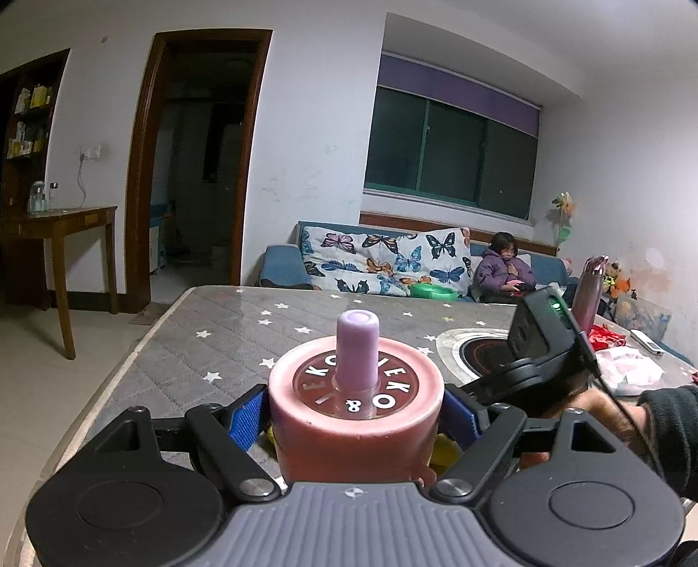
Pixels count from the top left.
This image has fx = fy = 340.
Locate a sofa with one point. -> [377, 261]
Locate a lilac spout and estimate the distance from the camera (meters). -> [357, 350], 0.10 metres
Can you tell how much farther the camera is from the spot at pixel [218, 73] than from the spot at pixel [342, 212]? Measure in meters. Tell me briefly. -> The spot at pixel [218, 73] is 0.48 metres farther back.
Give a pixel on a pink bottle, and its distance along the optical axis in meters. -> [588, 289], 0.55 metres
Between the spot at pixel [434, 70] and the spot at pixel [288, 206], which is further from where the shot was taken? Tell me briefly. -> The spot at pixel [434, 70] is more distant.
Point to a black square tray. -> This photo doesn't show any black square tray.
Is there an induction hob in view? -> Yes
